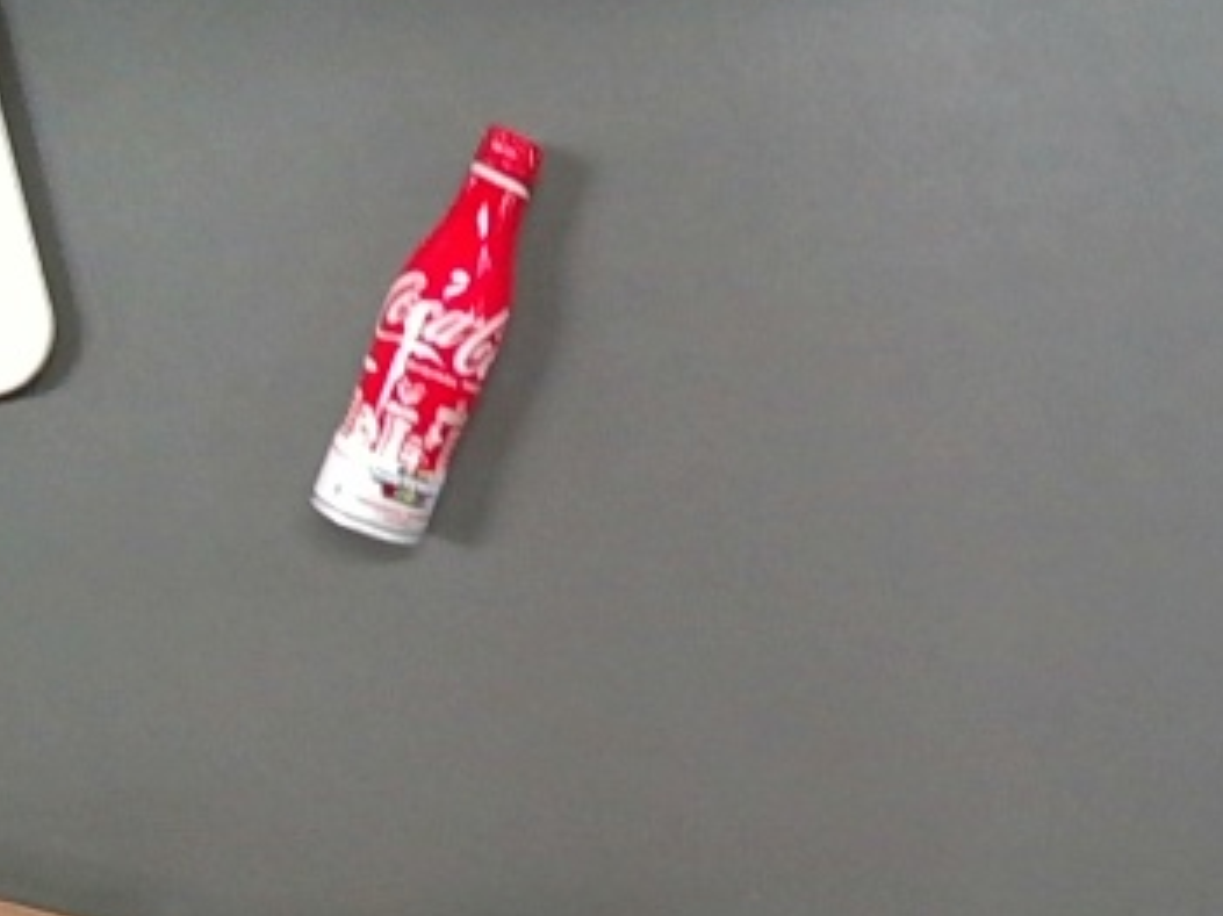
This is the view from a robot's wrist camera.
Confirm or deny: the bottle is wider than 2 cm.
yes
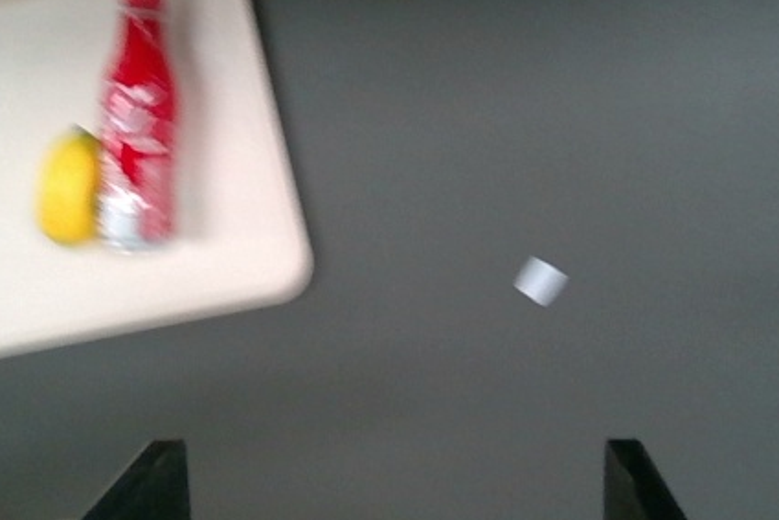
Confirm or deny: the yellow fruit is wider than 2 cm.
yes
